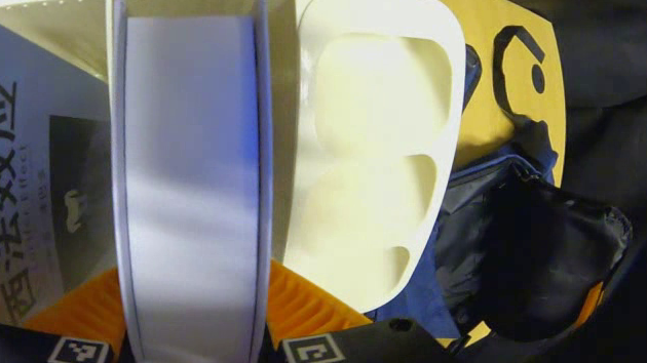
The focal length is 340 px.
### Which is closer to where the photo was taken from, the point at x=416, y=280 or the white bookshelf located at x=377, y=158?
The white bookshelf located at x=377, y=158.

### I'd like the distance from the camera to the white book located at x=193, y=158.
Roughly 8.1 centimetres.

### hey which is further back, the point at x=9, y=91 or the point at x=73, y=13
The point at x=73, y=13.

### Quick one: depth of the point at x=269, y=324?
Roughly 9.7 centimetres.

### How far back from the lens is the point at x=39, y=242?
Roughly 8.8 centimetres.

### Measure how far the point at x=269, y=324 and the point at x=9, y=91 are from each other.
Roughly 12.1 centimetres.

### What distance is the point at x=45, y=90 from the camera at?
Roughly 8.6 centimetres.

### depth from camera for the point at x=16, y=15
Roughly 7.2 centimetres.

